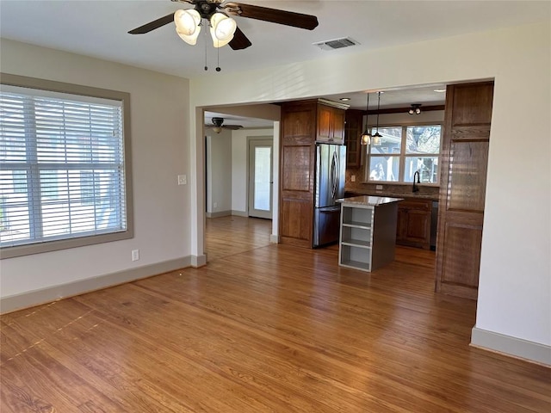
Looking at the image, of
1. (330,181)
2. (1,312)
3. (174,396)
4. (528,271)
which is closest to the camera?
(174,396)

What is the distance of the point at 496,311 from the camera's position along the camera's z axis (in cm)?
294

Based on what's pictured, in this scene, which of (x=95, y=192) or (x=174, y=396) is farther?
(x=95, y=192)

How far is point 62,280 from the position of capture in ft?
12.8

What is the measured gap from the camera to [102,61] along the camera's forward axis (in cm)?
403

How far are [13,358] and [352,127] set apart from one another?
6.30m

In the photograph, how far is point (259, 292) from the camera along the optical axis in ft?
13.8

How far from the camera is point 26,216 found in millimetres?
3588

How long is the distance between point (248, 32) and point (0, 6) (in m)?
1.74

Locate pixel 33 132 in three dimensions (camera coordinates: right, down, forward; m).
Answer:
(-2.31, -0.71, 3.57)

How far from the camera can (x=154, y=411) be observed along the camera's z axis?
2180 millimetres

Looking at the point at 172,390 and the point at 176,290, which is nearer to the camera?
the point at 172,390

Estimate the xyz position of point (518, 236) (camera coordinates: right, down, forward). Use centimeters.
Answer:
(182, 22, 280)

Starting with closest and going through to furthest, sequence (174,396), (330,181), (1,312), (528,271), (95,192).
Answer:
(174,396), (528,271), (1,312), (95,192), (330,181)

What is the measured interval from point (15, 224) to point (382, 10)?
12.0 ft

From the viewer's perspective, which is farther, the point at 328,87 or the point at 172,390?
the point at 328,87

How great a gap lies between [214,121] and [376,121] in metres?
3.27

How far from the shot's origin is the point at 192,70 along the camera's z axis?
14.4 ft

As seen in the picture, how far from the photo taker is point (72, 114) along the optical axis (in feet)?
12.6

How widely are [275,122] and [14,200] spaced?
13.5 feet

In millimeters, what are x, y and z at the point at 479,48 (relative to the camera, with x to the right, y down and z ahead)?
(1576, -1223, 2898)

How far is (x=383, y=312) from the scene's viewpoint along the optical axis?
3.69 meters

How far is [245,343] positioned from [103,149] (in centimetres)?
266
